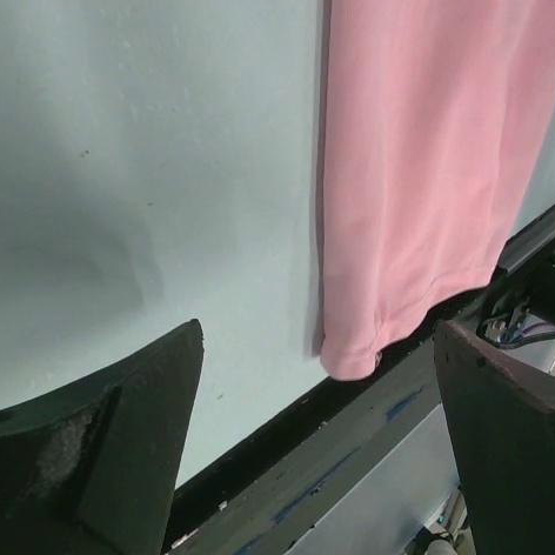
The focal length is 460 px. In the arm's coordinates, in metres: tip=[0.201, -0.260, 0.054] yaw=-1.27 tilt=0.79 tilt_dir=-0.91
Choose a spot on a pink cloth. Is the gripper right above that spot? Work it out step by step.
Pink cloth: pixel (446, 78)
Spot straight below the gripper: (233, 272)
Error right in the image ≈ 0.110 m
Error up in the image ≈ 0.055 m
Image right, in the arm's axes = (cos(yaw), sin(yaw)) = (cos(-1.27), sin(-1.27)) = (0.296, -0.955)
Image up, in the arm's axes = (-sin(yaw), cos(yaw)) = (0.955, 0.296)
Move = error right × image right + error up × image up = 0.110 × (0.296, -0.955) + 0.055 × (0.955, 0.296) = (0.085, -0.089) m
Goal = tip + move = (0.201, -0.260) + (0.085, -0.089) = (0.286, -0.349) m
Distance to move = √(0.085² + (-0.089)²) = 0.123 m
Lined up (within 0.02 m)? 0.123 ≥ 0.02, so no
